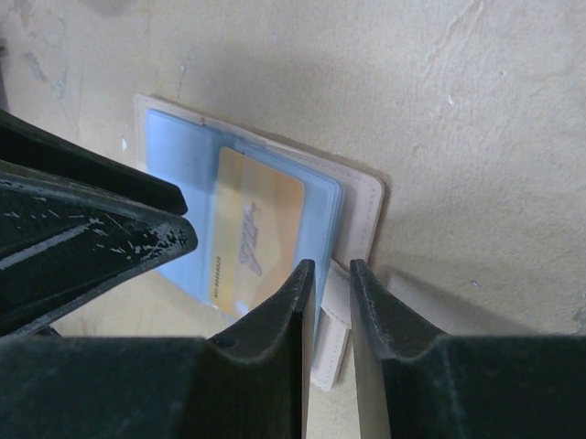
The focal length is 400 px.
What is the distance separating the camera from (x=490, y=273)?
0.416ft

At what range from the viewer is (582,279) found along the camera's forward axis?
0.357 feet

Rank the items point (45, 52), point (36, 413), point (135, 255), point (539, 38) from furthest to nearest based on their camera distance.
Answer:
point (45, 52) > point (135, 255) > point (539, 38) > point (36, 413)

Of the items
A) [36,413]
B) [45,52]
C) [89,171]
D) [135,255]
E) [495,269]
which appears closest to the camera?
[36,413]

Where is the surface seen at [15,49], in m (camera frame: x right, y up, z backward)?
(-0.216, 0.133, -0.336)

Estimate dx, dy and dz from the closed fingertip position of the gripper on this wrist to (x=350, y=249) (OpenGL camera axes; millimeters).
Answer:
(9, 6, -11)

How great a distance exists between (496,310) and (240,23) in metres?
0.156

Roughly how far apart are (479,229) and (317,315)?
0.078 metres

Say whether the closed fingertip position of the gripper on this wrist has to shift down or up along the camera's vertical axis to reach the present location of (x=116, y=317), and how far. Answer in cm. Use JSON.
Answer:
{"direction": "down", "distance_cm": 6.0}

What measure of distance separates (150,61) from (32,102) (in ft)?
0.565

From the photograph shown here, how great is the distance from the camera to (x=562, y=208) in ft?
0.358

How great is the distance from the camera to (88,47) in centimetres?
26.4

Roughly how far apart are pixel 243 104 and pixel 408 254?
0.101 meters

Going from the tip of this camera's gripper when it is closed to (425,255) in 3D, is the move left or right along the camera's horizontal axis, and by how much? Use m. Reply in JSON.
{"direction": "right", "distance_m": 0.034}

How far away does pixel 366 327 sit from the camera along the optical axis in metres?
0.086

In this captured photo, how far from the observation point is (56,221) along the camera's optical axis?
5.20 inches

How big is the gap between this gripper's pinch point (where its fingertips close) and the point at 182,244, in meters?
0.056

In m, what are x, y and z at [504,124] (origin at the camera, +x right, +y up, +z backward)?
(0.065, 0.029, -0.115)

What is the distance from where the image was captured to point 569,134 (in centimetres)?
10.4

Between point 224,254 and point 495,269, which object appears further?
point 224,254

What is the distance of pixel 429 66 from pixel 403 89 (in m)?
0.011

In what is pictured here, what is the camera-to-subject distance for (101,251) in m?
0.141

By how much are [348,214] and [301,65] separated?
0.205 ft

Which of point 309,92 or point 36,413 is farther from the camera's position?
point 309,92

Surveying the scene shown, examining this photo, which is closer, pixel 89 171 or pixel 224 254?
pixel 89 171

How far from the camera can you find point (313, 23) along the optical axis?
153mm

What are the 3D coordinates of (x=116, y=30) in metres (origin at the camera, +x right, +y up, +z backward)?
(-0.100, 0.108, -0.240)
